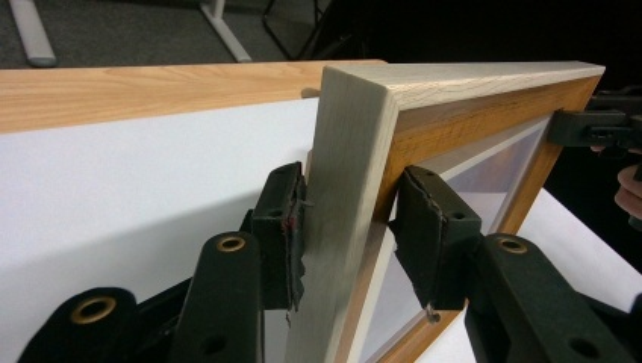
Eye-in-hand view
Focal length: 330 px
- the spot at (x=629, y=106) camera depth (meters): 0.24
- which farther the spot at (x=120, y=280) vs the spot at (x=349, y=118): spot at (x=120, y=280)
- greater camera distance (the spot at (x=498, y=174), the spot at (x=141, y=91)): spot at (x=141, y=91)
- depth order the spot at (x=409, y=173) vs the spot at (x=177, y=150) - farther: spot at (x=177, y=150)
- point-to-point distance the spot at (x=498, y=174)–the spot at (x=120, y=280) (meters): 0.24
